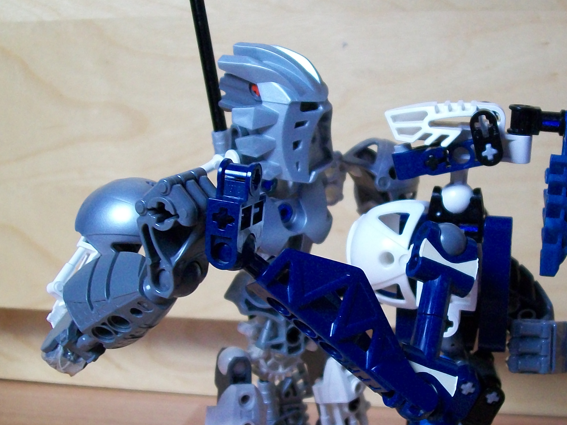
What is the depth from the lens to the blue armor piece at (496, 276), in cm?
26.0
